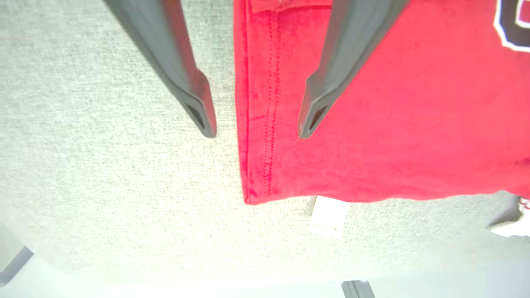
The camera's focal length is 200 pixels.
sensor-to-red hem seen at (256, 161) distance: 14.8 centimeters
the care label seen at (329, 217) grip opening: 2.6 centimeters
